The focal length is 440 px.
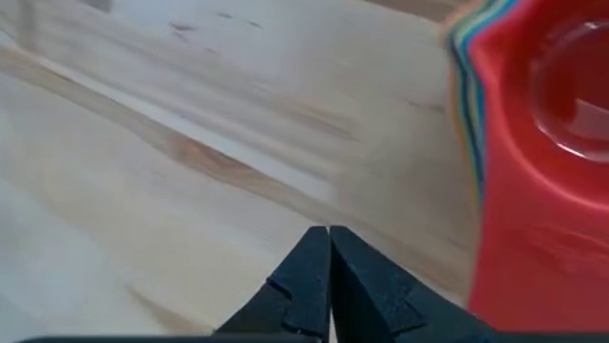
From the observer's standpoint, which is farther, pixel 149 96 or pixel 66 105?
pixel 66 105

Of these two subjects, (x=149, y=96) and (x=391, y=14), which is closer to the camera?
(x=391, y=14)

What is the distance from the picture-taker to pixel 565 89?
0.428 feet

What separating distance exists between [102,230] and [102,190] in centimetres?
2.6

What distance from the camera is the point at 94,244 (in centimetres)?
26.6

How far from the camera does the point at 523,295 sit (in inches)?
4.43

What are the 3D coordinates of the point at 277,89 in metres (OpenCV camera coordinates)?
(-0.013, -0.038, 0.203)

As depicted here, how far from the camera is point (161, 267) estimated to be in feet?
0.810

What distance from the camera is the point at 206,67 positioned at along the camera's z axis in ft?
0.710

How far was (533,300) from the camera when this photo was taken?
0.368 ft

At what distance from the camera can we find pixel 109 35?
0.238 meters

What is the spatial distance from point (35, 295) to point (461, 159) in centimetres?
29.5

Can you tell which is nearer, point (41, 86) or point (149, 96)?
point (149, 96)

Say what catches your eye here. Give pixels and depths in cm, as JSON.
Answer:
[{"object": "red cup", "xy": [592, 155], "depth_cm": 12.4}]

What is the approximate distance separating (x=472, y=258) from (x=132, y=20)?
20.5 centimetres

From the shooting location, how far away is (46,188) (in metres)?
0.277

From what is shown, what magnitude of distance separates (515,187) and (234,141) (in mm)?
140

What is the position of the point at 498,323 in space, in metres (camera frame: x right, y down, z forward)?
(0.051, 0.040, 0.117)
